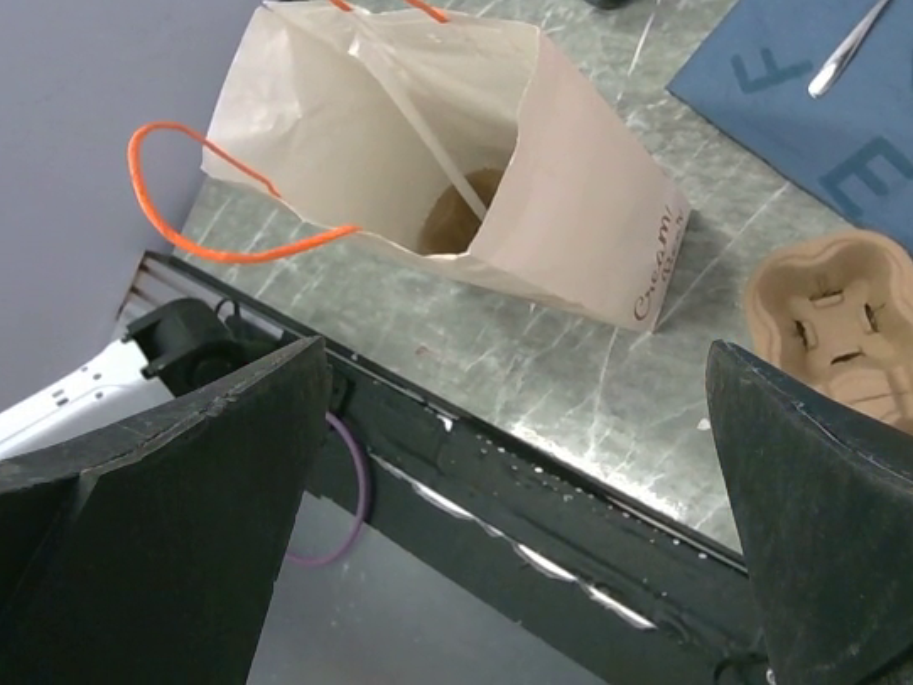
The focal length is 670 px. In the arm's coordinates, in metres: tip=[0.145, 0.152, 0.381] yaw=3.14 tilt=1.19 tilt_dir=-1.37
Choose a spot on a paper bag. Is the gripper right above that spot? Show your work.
Paper bag: at (340, 110)
Going straight down, the gripper lands at: (769, 425)
Offset right in the picture ≈ -0.241 m
Offset up in the picture ≈ 0.213 m
Picture right, in the arm's axes = (cos(yaw), sin(yaw)) = (cos(3.14), sin(3.14)) = (-1.000, 0.002)
Picture up, in the arm's axes = (-sin(yaw), cos(yaw)) = (-0.002, -1.000)
Move = offset right * picture right + offset up * picture up = -0.241 * (-1.000, 0.002) + 0.213 * (-0.002, -1.000) = (0.241, -0.213) m
Goal = tip + move = (0.145, 0.152) + (0.241, -0.213) = (0.386, -0.061) m
Length of the move = sqrt(0.241^2 + (-0.213)^2) = 0.322 m
Lined up (within 0.02 m)? 0.322 >= 0.02, so no
